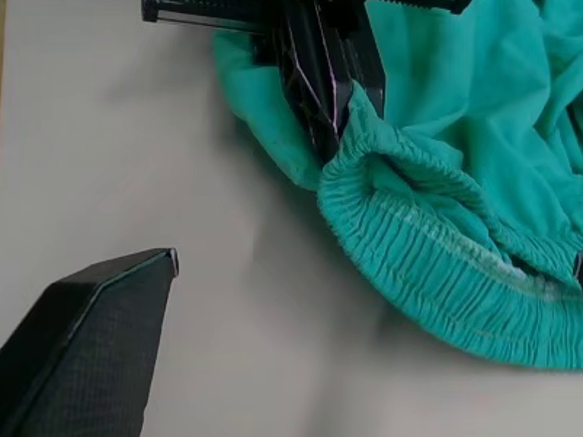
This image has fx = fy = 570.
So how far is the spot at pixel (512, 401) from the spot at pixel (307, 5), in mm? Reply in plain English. Measured in 3D, the distance from the spot at pixel (512, 401) to the spot at pixel (307, 5) is 149 mm.
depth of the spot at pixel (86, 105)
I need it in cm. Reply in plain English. The z-distance from the camera to the spot at pixel (86, 105) is 23.8 cm.
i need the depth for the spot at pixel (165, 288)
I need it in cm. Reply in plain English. The estimated depth of the spot at pixel (165, 288) from the camera is 10.3 cm.
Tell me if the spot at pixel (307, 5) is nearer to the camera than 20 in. yes
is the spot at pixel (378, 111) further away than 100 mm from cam yes
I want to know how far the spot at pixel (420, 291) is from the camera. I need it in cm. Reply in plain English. In camera coordinates, the spot at pixel (420, 291) has a depth of 17.8 cm.
